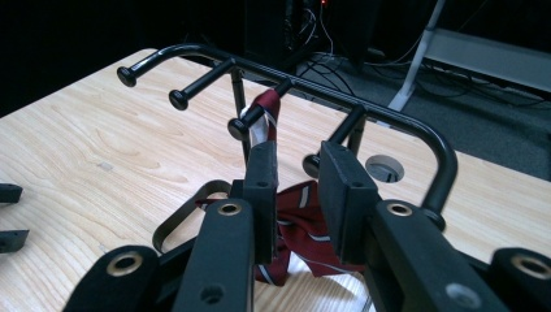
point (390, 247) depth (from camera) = 2.5 in
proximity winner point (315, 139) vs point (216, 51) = point (216, 51)
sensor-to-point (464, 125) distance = 55.1 in
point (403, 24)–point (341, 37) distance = 14.3 in
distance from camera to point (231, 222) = 2.6 in
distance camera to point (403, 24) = 64.8 in
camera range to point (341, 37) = 67.1 in
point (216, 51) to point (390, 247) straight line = 6.6 in
